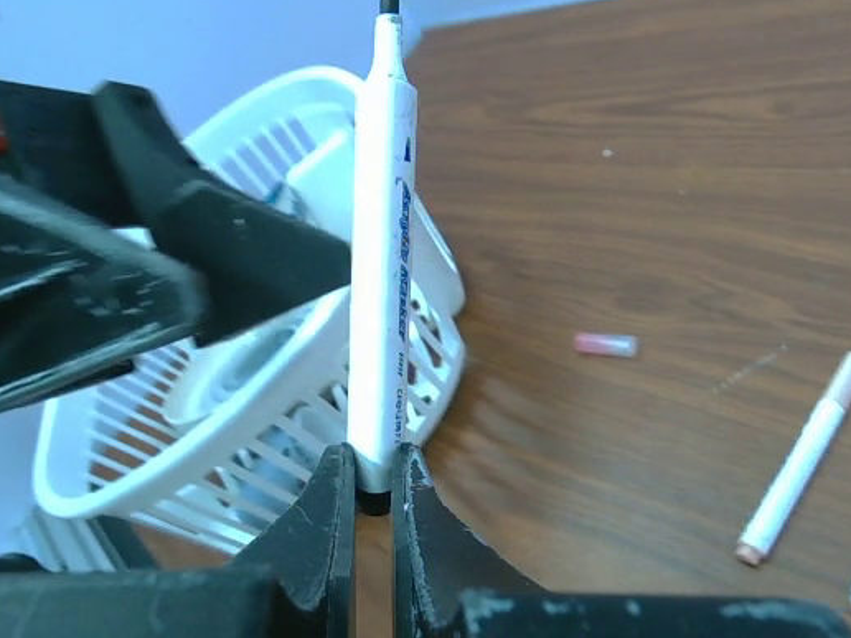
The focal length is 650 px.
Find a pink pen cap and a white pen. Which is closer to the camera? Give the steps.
Pink pen cap: pixel (607, 345), depth: about 42.1 cm
White pen: pixel (380, 259), depth: about 13.7 cm
Depths: 13.7 < 42.1
Closer to the camera: white pen
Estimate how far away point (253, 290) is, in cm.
21.8
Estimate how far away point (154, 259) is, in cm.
14.4
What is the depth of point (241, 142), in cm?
63.1
